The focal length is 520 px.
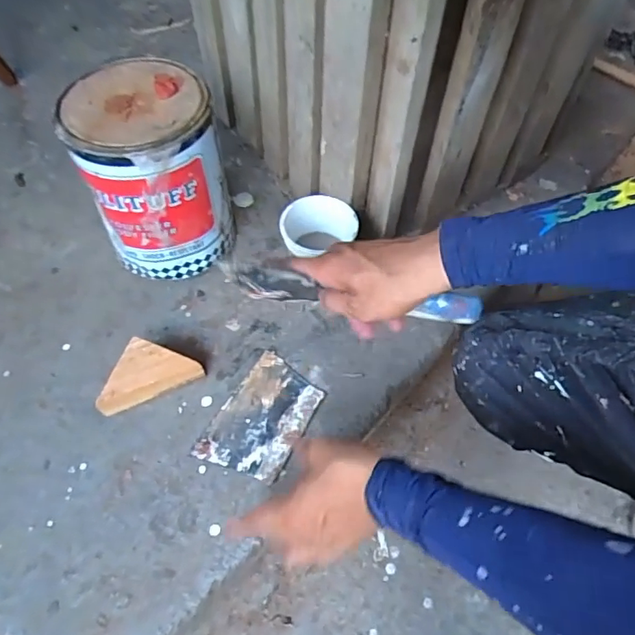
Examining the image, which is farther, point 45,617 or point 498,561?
point 45,617

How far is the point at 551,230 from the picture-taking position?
363 millimetres

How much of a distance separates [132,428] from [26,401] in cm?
12.9

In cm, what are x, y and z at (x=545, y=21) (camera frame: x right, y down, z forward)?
(23.5, -30.5, 53.3)

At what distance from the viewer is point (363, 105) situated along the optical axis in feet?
1.749

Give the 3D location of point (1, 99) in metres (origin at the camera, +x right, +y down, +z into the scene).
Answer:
(-0.538, -0.371, 0.882)

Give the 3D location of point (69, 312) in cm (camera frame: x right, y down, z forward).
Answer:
(-31.3, -0.6, 65.3)

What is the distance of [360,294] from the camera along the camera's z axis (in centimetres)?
42.6

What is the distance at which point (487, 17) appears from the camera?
18.61 inches

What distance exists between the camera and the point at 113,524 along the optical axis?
0.534m

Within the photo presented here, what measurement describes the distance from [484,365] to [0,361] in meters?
0.554

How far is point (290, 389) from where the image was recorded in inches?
23.73

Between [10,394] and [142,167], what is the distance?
1.006 feet

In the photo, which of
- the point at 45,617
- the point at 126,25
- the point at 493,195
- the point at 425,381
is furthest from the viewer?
the point at 126,25

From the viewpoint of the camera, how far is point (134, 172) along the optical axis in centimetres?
52.6

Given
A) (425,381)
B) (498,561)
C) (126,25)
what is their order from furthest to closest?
(126,25) > (425,381) > (498,561)

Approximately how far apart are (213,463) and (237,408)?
0.066m

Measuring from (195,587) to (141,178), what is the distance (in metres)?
0.416

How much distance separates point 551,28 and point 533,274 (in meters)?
0.333

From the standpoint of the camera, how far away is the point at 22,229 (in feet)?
2.378

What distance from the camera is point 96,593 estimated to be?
0.504 metres

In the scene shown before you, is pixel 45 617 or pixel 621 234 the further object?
pixel 45 617

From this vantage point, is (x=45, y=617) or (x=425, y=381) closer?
(x=45, y=617)
